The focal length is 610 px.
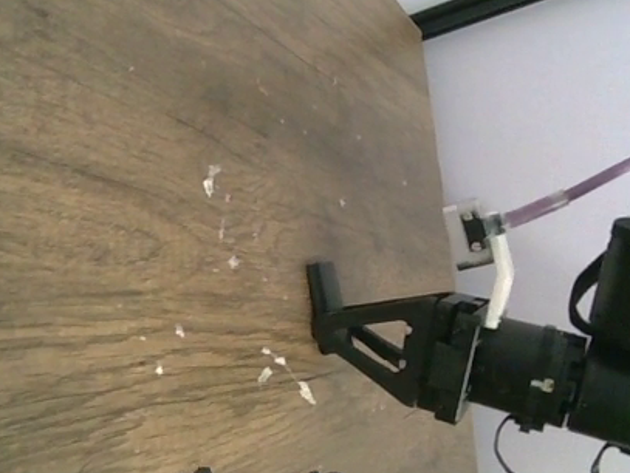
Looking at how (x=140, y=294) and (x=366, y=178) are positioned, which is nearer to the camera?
(x=140, y=294)

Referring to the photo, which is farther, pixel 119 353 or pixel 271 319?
pixel 271 319

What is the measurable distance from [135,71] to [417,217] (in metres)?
0.431

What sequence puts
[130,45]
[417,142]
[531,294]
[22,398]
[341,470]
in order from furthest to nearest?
[531,294] > [417,142] > [341,470] > [130,45] > [22,398]

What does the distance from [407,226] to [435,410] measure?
0.991ft

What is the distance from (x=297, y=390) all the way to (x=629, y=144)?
1.838ft

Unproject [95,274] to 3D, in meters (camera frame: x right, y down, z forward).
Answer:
(-0.089, 0.015, 0.239)

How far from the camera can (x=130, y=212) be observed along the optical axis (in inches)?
10.48

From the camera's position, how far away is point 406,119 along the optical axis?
69.4cm

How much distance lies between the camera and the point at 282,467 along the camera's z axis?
340 millimetres

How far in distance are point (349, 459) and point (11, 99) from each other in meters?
0.317

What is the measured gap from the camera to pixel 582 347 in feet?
1.182

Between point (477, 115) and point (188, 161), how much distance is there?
1.928 feet

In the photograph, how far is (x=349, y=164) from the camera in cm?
51.6

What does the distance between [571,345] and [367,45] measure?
372 millimetres

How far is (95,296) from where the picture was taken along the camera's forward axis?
0.778 feet

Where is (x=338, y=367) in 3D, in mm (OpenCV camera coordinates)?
(16, 93, 428)

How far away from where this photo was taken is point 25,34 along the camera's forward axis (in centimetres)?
23.2

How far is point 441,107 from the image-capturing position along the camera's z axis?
0.841m

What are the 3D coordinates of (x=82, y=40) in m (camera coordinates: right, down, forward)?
(-0.100, -0.084, 0.260)

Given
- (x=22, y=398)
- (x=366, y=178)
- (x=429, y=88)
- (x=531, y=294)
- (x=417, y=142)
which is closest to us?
(x=22, y=398)

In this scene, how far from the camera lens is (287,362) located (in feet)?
1.199
